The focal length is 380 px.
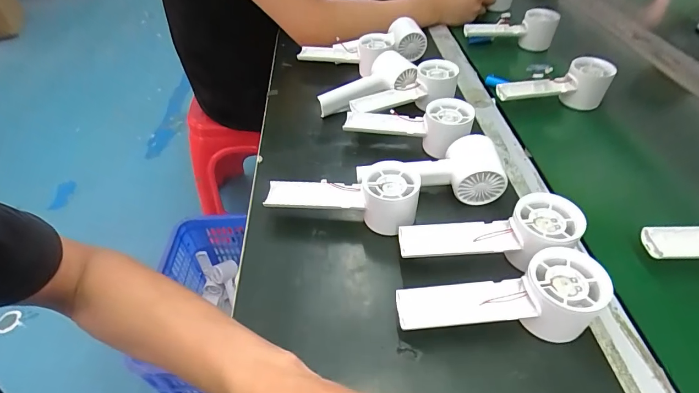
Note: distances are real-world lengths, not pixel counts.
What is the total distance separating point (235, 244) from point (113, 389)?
465mm

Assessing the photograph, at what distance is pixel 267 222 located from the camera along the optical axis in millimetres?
436

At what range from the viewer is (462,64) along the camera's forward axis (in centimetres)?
65.8

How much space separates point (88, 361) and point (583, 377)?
816 mm

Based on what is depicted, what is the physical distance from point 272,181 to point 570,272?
0.293 m

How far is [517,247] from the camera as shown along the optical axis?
1.133 feet

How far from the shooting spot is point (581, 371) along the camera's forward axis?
0.976 feet

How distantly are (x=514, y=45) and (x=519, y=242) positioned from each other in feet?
1.723

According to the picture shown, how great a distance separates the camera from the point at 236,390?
247 millimetres

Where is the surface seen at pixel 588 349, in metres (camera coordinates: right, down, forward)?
(0.193, 0.124, 0.310)

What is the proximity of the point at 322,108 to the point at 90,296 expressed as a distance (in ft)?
1.136

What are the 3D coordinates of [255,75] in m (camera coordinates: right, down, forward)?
(-0.178, -0.229, 0.725)

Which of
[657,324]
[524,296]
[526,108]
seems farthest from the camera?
[526,108]

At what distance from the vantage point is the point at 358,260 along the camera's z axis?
0.376 metres

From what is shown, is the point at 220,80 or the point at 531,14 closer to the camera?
the point at 531,14

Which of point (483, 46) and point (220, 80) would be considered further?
point (220, 80)

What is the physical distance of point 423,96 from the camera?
21.25 inches

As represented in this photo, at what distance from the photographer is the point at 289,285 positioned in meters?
0.355

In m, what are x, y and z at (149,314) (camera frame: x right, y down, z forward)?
(-0.154, 0.090, 0.295)

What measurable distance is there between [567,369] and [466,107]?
0.988ft

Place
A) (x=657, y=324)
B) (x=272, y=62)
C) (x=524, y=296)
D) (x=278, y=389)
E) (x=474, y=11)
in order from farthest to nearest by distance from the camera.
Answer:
(x=474, y=11) → (x=272, y=62) → (x=657, y=324) → (x=524, y=296) → (x=278, y=389)

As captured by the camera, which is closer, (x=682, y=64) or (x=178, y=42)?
(x=682, y=64)

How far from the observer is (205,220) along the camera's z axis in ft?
3.405
